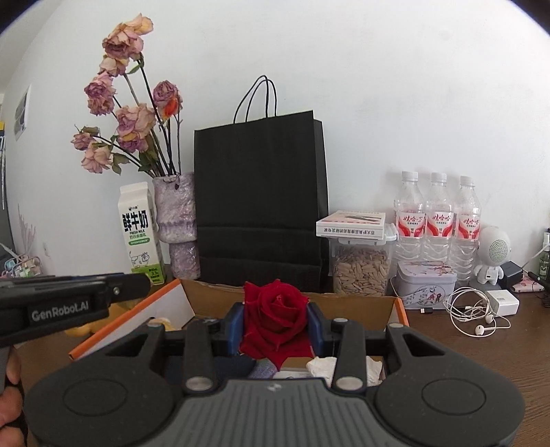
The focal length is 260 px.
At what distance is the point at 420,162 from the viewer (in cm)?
43.1

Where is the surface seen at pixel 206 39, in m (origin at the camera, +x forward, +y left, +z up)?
(0.485, 0.182, 0.548)

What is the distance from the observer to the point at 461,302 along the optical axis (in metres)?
0.364

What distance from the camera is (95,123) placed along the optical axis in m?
0.687

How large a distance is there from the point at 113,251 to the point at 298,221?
74.2 cm

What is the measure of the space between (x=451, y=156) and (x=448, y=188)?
2.70 inches

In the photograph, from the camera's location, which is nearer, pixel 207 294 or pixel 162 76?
pixel 207 294

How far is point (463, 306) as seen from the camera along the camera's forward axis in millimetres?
350

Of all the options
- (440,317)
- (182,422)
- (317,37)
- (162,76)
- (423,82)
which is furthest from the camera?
(162,76)

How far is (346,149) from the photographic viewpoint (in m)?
0.475

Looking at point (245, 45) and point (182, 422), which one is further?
point (245, 45)

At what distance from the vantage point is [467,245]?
1.304ft

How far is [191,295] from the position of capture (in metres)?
0.393

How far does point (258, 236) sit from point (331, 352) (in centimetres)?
38.7

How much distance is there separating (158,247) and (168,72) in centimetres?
49.0

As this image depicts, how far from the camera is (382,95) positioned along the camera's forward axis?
41.6cm

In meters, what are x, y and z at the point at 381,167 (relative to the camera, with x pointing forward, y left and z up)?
(0.463, -0.210, 0.162)

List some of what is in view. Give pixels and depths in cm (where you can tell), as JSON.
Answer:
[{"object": "open cardboard box", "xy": [213, 297], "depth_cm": 37.9}, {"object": "tin", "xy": [425, 284], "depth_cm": 36.8}, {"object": "dark wooden counter", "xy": [481, 358]}]
